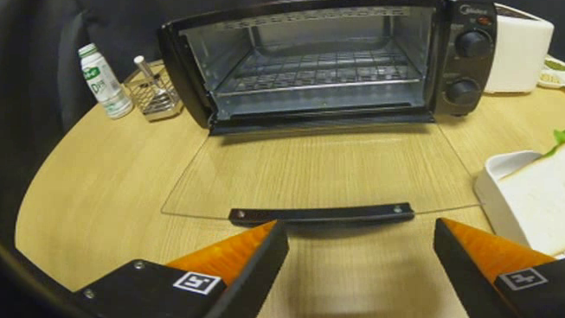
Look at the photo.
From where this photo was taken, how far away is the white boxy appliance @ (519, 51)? Seen from the camera, the white boxy appliance @ (519, 51) lies at a depth of 26.2 cm.
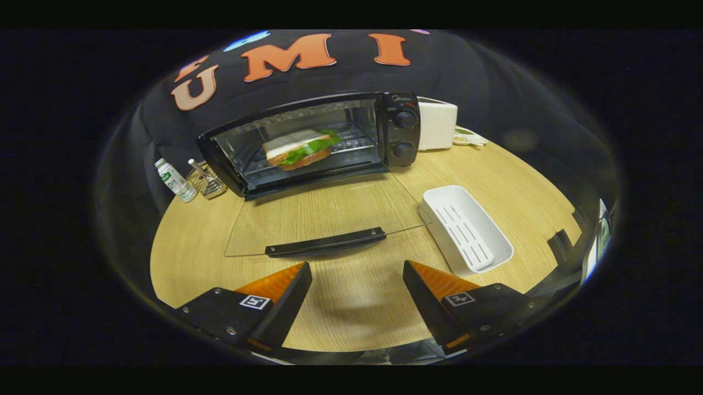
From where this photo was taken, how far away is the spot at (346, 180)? Seen from the camera, the spot at (346, 180) lies at a depth of 35.0 cm.
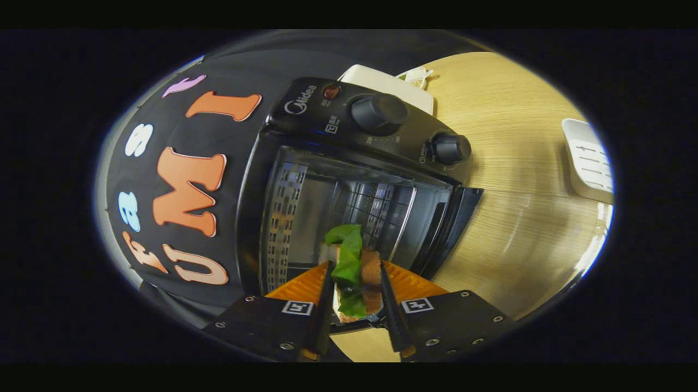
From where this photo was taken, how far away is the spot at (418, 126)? Seen from the camera, the spot at (418, 126) lies at a depth of 11.3 cm.
